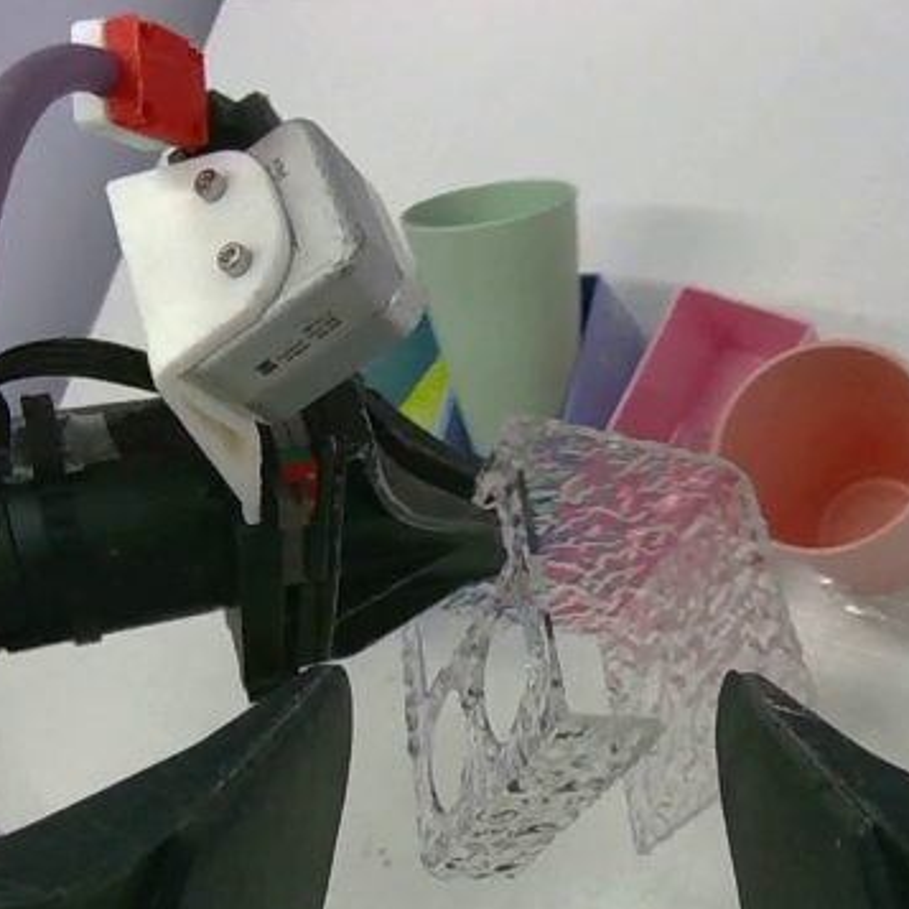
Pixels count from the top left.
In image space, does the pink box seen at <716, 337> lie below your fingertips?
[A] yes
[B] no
B
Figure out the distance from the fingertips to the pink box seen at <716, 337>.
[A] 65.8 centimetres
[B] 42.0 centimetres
B
